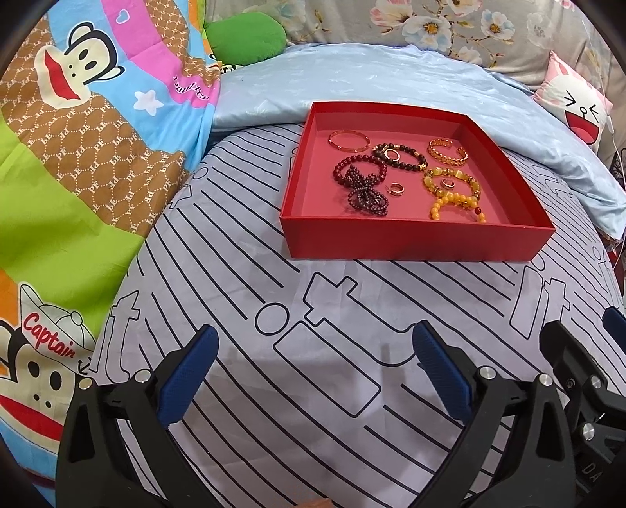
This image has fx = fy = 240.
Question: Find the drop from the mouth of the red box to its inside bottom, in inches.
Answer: 1.9 inches.

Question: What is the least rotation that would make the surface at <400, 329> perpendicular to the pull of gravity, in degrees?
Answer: 0 degrees.

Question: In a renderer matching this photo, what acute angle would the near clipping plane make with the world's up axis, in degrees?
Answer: 55 degrees.

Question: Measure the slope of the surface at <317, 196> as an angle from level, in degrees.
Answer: 1 degree.

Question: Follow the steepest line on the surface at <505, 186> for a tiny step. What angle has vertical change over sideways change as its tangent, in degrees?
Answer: 86 degrees.

